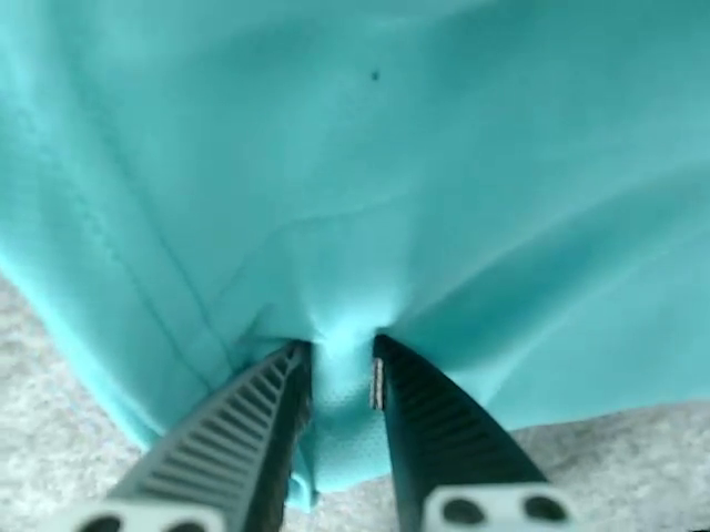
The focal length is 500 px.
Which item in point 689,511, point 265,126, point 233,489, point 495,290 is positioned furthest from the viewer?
point 689,511

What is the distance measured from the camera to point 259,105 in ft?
0.332

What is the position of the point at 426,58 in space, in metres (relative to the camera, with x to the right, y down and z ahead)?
(0.015, -0.042, 0.100)

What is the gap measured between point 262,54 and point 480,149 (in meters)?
0.050

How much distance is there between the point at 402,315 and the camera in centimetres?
12.8

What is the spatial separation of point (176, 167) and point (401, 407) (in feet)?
0.224

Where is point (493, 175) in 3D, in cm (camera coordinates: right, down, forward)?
(3.2, -2.1, 11.5)

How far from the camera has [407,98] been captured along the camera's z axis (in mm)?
104

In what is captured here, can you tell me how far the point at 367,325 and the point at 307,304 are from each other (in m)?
0.016

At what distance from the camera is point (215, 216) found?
113 millimetres

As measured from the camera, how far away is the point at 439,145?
0.110 meters

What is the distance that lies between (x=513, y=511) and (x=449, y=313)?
6.3cm

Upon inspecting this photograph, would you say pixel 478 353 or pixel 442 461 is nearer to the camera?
pixel 442 461

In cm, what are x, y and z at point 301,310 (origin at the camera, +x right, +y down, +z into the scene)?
(-1.3, 1.1, 12.4)

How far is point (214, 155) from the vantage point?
0.348 feet

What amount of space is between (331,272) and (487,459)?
0.179ft

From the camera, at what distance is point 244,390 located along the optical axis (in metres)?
0.104

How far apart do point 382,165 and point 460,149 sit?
0.059ft

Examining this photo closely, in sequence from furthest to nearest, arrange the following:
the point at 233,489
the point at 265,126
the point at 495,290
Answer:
the point at 495,290 > the point at 265,126 > the point at 233,489

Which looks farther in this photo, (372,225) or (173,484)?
(372,225)

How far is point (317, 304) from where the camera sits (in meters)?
0.124

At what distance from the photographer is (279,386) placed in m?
0.107

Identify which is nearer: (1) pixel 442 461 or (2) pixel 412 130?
(1) pixel 442 461
